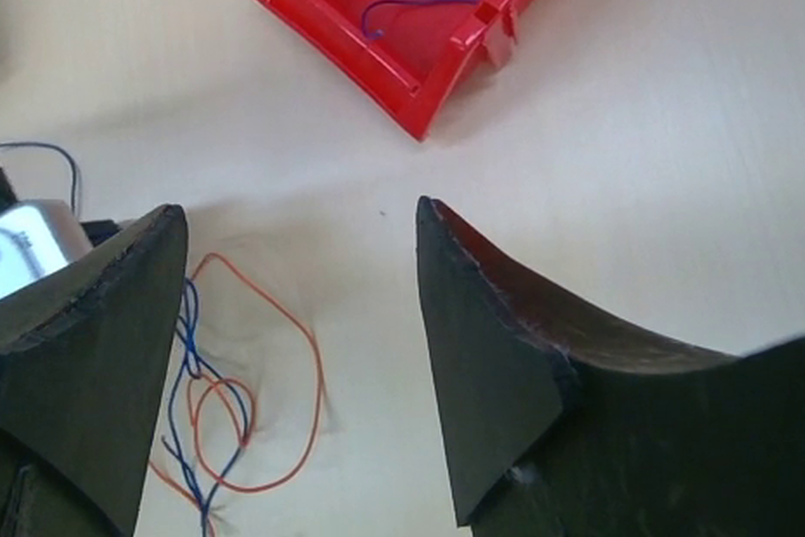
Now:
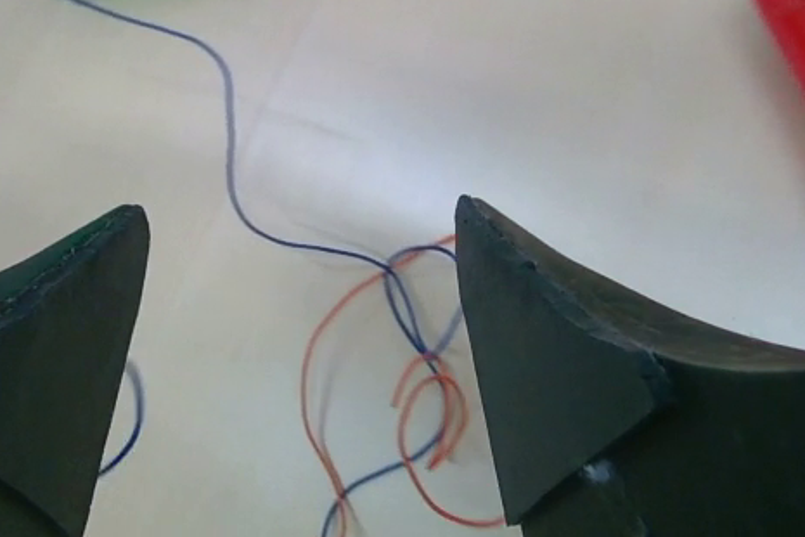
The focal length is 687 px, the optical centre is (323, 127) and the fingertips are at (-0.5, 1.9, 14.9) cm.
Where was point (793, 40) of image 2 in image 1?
[286, 15]
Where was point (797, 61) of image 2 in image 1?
[297, 28]
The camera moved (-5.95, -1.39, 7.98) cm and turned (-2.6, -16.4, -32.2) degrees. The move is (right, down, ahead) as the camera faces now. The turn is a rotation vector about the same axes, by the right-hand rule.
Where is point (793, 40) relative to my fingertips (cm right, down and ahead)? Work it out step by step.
Same point in image 1: (286, 15)
Lens distortion: small
Corrected for the turn = (286, 15) rotated by (2.6, 16.4, 32.2) degrees = (554, 32)
Shift in x = 554 − 793 = -239 px
Pixels from centre = 554 − 323 = 231 px
Depth = (focal length × move right − pixels from centre × move ahead) / shift = (687 × (-5.95) − 231 × 7.98) / (-239) = (-4087.65 − 1843.38) / (-239) = -5931.03 / (-239) = 24.8 cm
Right of the camera ≈ 17.2 cm
Down from the camera ≈ -3.2 cm
From the fingertips = (right, down, depth) − fingertips = (17.2, -3.2, 24.8) − (-0.5, 1.9, 14.9) = (17.7, -5.1, 9.9) cm
Between the fingers? no
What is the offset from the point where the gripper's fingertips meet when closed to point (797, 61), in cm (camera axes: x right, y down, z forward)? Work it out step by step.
Same point in image 1: (297, 28)
Lens distortion: small
Corrected for the turn = (297, 28) rotated by (2.6, 16.4, 32.2) degrees = (557, 50)
Shift in x = 557 − 797 = -240 px
Pixels from centre = 557 − 323 = 234 px
Depth = (focal length × move right − pixels from centre × move ahead) / shift = (687 × (-5.95) − 234 × 7.98) / (-240) = (-4087.65 − 1867.32) / (-240) = -5954.97 / (-240) = 24.8 cm
Right of the camera ≈ 17.4 cm
Down from the camera ≈ -2.4 cm
From the fingertips = (right, down, depth) − fingertips = (17.4, -2.4, 24.8) − (-0.5, 1.9, 14.9) = (17.9, -4.3, 9.9) cm
Between the fingers? no
